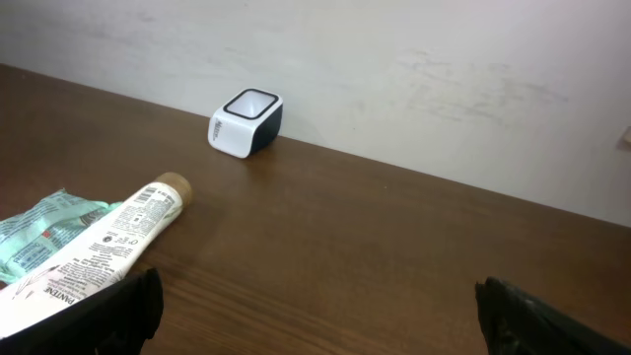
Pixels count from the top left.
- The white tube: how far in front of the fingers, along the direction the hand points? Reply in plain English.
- 14 cm in the pointing direction.
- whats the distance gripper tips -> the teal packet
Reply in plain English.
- 29 cm in a straight line.
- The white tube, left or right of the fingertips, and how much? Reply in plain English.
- 19 cm to the left, roughly.
